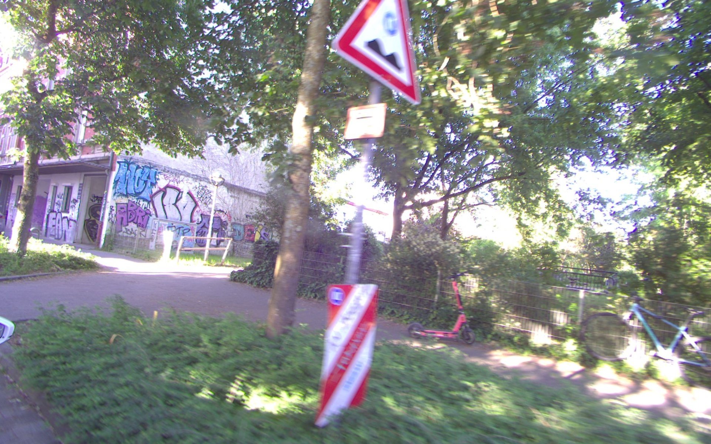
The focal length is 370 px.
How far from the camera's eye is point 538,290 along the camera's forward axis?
21.9 ft

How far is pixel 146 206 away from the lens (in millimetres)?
17296

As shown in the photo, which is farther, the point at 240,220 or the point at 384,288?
the point at 240,220

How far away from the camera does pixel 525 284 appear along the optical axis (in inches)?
275

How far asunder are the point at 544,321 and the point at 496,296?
41.5 inches

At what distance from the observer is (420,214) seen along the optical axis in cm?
1388

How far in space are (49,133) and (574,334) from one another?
39.0 ft

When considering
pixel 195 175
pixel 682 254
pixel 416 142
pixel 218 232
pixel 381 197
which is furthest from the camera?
pixel 218 232

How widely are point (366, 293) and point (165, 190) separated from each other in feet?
45.1

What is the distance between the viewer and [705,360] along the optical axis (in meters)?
5.01

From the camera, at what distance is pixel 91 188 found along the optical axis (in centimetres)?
1821

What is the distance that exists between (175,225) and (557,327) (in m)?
16.9

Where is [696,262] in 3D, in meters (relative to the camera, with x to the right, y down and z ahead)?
(6.18, 0.53, 6.65)

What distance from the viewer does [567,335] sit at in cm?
692

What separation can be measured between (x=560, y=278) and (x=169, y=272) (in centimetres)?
1101

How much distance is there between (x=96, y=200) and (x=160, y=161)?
4.04 meters

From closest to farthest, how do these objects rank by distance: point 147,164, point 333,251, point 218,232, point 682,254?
point 682,254
point 333,251
point 147,164
point 218,232

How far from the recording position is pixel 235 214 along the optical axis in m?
21.4

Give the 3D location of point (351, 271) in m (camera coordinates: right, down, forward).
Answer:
(-0.14, 0.93, 8.83)

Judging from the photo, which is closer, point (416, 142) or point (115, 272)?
point (416, 142)

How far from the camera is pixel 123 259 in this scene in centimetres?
1381

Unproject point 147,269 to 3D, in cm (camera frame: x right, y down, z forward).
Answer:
(-671, 117, 1168)

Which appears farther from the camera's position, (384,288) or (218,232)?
(218,232)
